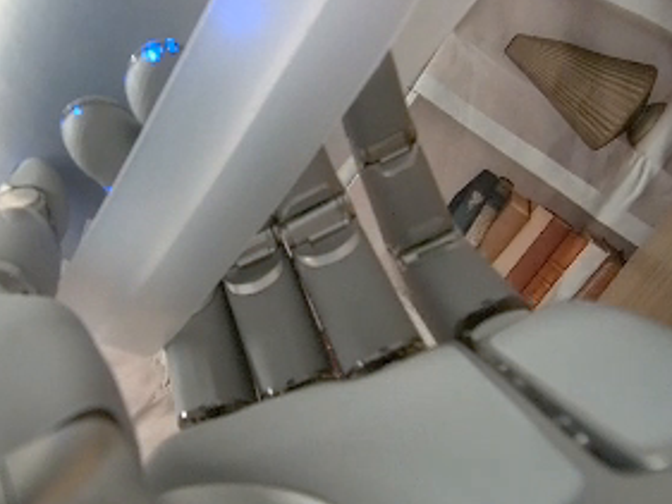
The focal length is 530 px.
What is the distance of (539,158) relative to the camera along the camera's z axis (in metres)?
0.538

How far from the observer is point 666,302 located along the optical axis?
409mm

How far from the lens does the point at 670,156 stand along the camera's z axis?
529 millimetres

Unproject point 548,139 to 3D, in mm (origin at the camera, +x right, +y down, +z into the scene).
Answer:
(182, -93, 540)

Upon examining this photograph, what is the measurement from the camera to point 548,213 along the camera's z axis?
1.749 ft

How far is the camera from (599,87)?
1.773 feet

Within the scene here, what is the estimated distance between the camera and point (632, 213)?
1.735ft

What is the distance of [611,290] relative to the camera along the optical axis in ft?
1.668

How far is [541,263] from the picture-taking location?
52.9 centimetres

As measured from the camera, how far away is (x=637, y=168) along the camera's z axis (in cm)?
53.1
